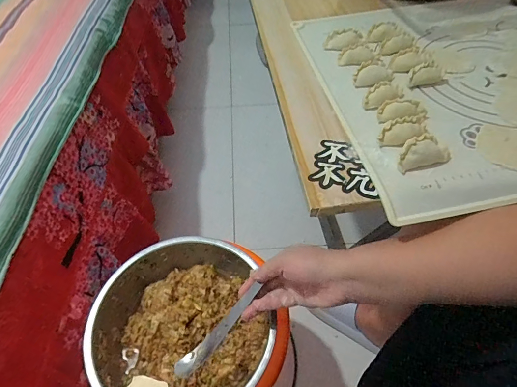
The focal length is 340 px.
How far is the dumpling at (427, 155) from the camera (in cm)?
36.2
